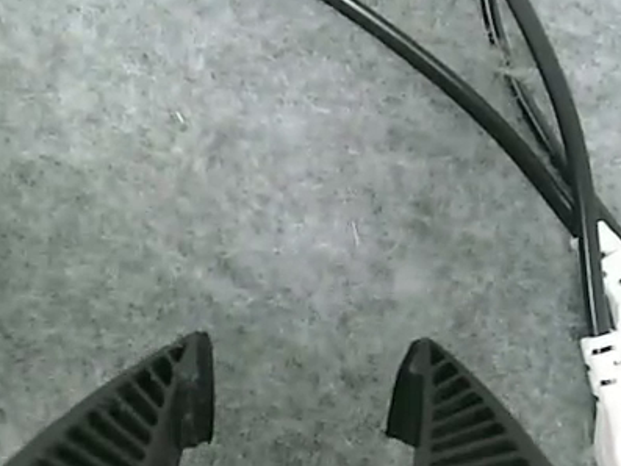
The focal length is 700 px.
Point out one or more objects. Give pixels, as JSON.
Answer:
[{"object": "black cable", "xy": [415, 57]}]

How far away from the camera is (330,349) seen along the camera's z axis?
0.164 meters

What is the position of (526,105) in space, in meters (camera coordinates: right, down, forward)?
(0.059, -0.035, 0.196)

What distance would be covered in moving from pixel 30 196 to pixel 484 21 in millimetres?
131

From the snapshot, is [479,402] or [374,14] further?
[374,14]

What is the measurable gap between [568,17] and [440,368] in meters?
0.135

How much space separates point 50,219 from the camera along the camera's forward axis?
15.7cm

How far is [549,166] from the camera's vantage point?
0.636 ft

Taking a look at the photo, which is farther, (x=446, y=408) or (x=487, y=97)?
(x=487, y=97)

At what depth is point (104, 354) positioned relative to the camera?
0.498 feet

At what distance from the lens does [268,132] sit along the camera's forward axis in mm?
177

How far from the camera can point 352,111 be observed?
184 millimetres

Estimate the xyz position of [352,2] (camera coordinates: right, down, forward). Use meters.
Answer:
(0.011, -0.062, 0.190)

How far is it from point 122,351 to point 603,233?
0.390 feet

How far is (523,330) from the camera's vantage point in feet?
0.582

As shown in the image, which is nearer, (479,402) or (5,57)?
(479,402)

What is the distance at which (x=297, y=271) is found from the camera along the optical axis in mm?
168

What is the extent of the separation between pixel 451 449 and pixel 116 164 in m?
0.102
